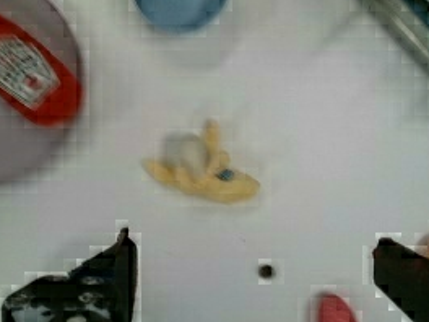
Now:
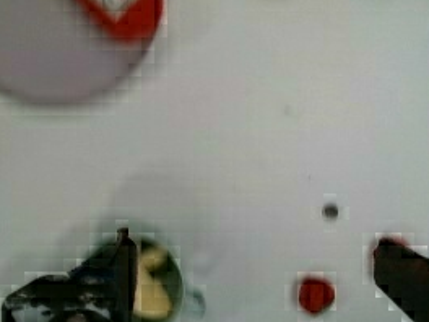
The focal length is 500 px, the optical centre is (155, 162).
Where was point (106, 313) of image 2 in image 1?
on the gripper
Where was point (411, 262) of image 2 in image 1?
on the gripper
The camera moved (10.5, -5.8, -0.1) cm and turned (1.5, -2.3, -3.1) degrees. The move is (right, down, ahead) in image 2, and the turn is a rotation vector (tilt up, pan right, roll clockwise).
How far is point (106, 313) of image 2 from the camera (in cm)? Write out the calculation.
Same point in image 1: it moves with the camera, so can't triangulate
Estimated depth: about 10.8 cm
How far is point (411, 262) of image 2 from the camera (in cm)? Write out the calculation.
Same point in image 1: it moves with the camera, so can't triangulate
Estimated depth: about 14.7 cm
